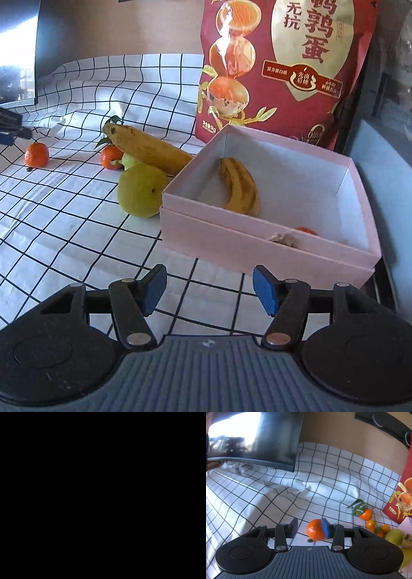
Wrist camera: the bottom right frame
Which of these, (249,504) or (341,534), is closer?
(341,534)

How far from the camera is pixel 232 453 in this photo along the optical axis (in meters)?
0.28

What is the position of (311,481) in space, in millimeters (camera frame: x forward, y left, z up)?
(324, -8, 52)

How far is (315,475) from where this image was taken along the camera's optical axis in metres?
0.33

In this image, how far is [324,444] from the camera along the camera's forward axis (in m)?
0.32

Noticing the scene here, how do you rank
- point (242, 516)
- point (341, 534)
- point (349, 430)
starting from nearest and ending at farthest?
1. point (341, 534)
2. point (242, 516)
3. point (349, 430)

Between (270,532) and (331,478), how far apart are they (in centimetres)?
27.6

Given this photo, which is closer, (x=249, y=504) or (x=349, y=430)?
(x=249, y=504)

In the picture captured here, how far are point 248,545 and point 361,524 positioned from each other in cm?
28.7

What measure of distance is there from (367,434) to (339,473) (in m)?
0.19

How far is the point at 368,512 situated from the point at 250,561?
0.29m

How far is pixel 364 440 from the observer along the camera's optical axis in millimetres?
261

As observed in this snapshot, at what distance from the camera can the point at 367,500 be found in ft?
0.99

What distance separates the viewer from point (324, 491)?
304 millimetres

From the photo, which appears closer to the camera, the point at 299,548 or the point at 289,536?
the point at 299,548

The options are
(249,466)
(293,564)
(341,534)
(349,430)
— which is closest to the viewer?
(293,564)

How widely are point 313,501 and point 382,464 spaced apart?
302mm

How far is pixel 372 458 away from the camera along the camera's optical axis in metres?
0.28

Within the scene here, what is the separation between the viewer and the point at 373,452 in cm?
27.1

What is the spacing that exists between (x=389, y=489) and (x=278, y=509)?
0.43m

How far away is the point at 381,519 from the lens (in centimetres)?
27.7

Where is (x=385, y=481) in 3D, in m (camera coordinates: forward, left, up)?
(0.301, -0.314, 0.065)

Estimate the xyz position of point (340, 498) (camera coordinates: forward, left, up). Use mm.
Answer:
(301, -100, -6)
